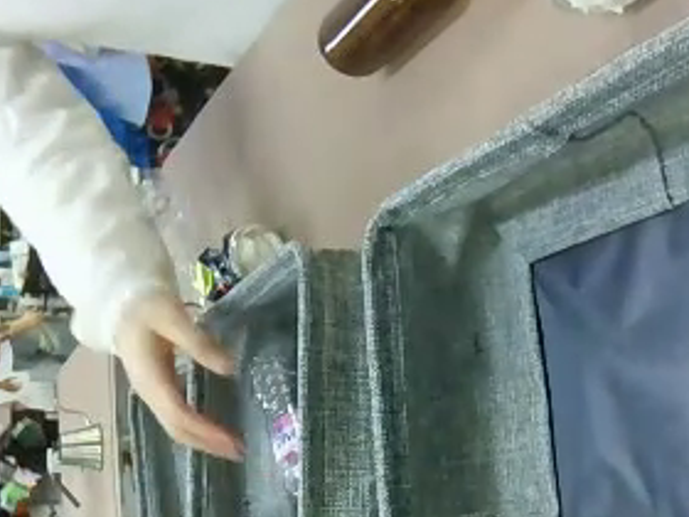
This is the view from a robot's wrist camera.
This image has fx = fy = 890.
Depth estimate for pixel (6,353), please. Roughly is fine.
525 cm

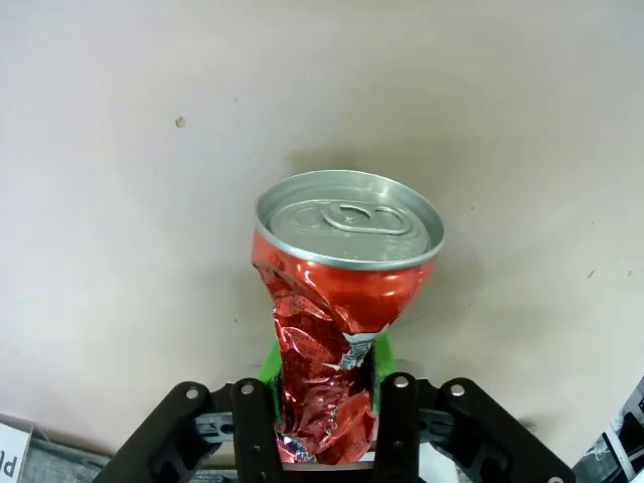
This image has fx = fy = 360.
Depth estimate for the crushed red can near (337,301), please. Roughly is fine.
9 cm

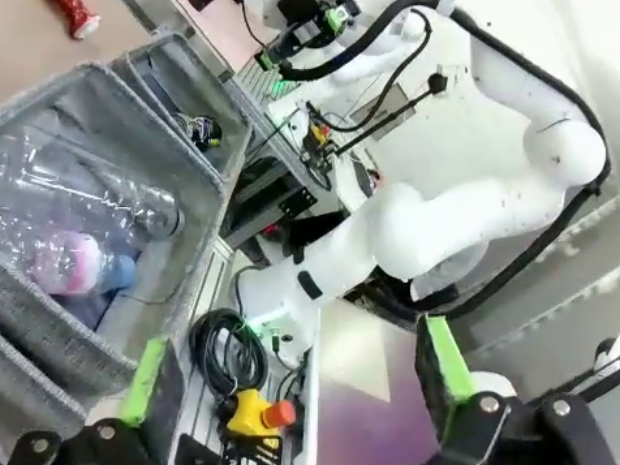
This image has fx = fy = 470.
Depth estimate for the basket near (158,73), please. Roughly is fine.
76 cm

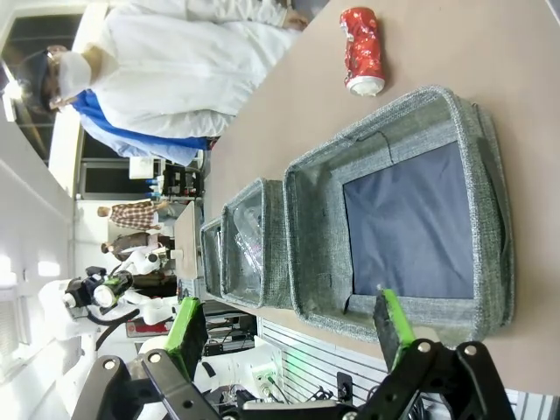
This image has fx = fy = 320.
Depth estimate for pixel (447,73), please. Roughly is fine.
29 cm

